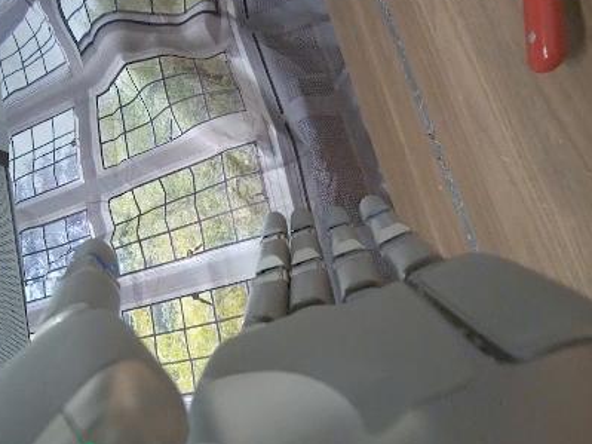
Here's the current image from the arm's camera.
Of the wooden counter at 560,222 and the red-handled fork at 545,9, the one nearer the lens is the red-handled fork.
